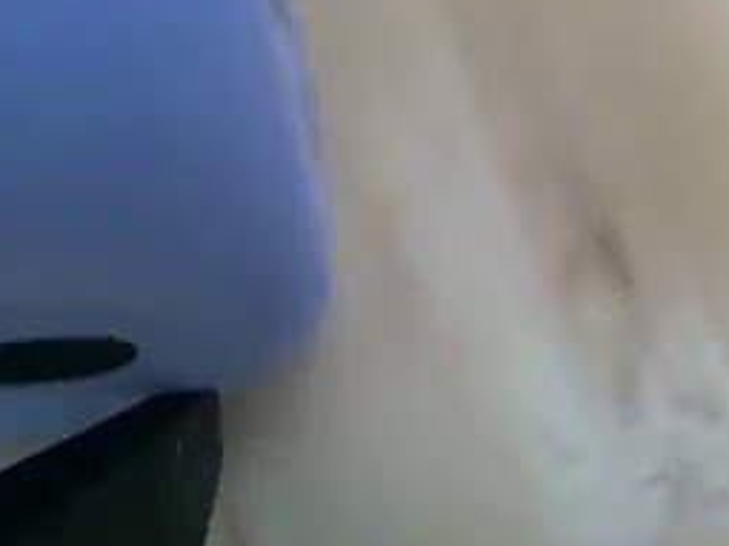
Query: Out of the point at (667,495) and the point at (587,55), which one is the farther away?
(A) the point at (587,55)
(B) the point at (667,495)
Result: A
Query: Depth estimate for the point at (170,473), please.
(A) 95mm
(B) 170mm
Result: A
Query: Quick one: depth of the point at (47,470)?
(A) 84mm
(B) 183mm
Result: A
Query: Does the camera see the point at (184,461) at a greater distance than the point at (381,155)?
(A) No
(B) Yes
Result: A
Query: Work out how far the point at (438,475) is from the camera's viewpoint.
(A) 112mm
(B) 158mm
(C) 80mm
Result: A
